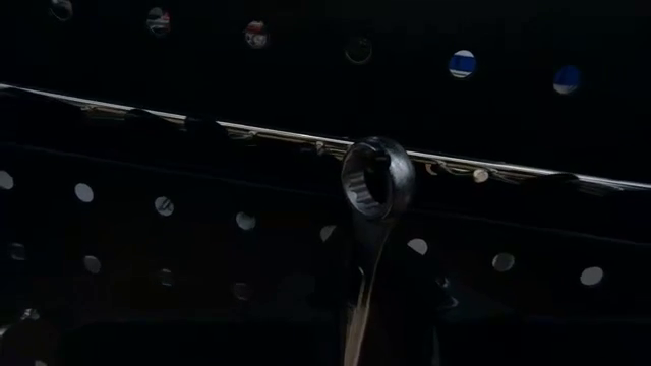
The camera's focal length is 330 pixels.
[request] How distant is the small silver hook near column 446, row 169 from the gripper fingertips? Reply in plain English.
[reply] Roughly 43 mm.
